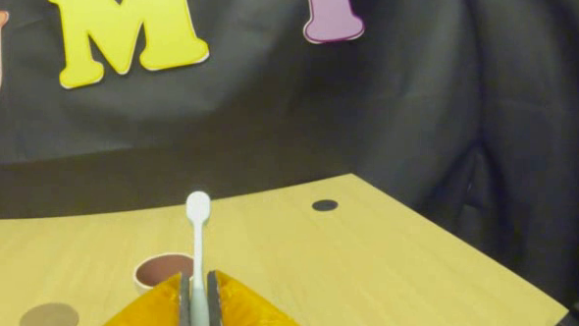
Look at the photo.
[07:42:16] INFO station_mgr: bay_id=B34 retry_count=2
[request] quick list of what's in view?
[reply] gripper, pale utensil, cup, table, dark discs, cutout letters, black cloth
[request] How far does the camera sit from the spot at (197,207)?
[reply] 19.3cm.
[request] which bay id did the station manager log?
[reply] The logged bay id is B34.
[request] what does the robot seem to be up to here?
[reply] moving a held utensil near a cup
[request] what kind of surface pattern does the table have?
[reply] light wood grain
